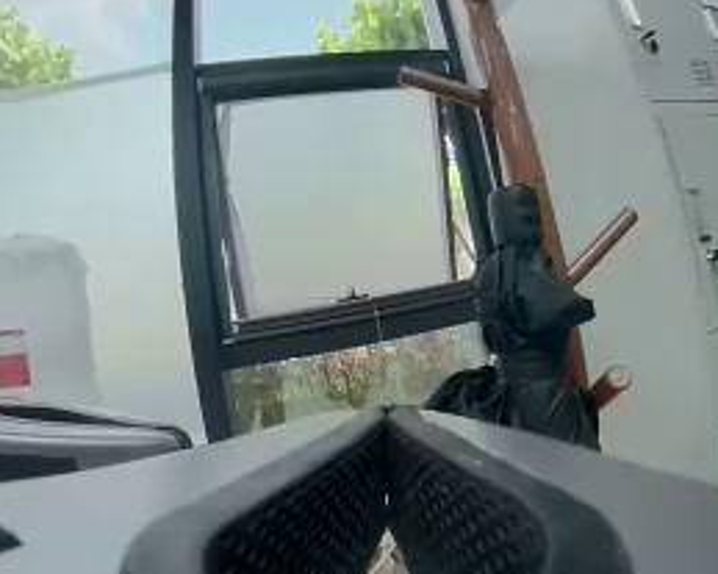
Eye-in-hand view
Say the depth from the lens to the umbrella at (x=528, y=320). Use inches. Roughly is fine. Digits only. 11
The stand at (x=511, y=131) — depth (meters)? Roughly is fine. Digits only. 0.33
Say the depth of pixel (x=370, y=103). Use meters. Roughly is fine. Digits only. 1.33
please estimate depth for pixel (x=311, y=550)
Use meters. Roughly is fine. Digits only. 0.08
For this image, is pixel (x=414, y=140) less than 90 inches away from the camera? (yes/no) yes
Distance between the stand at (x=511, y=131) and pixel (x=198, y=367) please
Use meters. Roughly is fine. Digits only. 1.04
